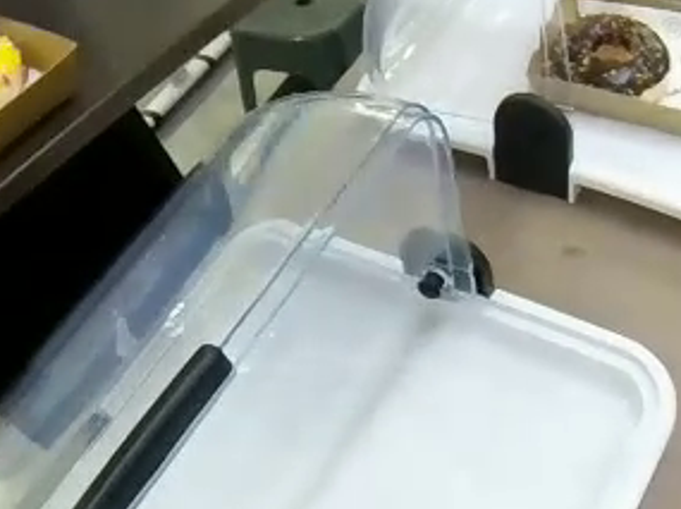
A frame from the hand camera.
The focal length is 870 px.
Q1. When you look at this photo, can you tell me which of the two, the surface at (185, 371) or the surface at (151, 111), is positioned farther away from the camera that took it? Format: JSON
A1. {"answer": "surface at (151, 111)"}

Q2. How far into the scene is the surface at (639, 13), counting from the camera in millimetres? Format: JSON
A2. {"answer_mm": 684}

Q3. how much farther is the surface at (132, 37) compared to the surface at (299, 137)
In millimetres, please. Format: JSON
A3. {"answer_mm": 149}

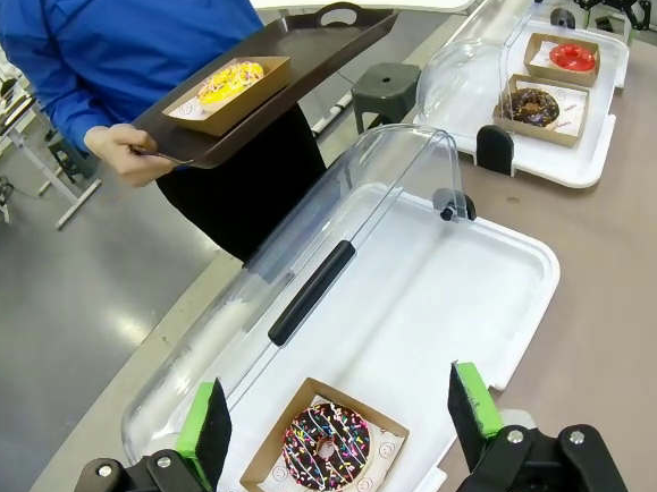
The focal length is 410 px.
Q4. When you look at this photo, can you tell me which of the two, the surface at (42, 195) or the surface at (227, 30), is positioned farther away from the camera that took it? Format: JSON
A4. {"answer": "surface at (42, 195)"}

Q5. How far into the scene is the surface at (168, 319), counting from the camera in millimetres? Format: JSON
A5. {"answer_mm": 1826}

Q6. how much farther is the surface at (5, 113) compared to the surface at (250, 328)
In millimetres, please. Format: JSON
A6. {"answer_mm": 1935}

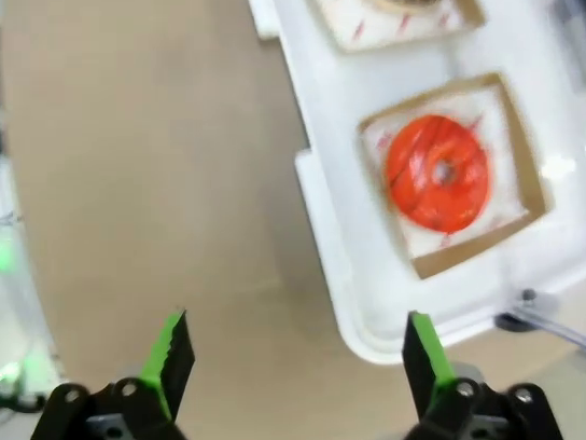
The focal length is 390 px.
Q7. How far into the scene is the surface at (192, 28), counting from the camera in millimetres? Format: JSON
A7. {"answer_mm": 296}

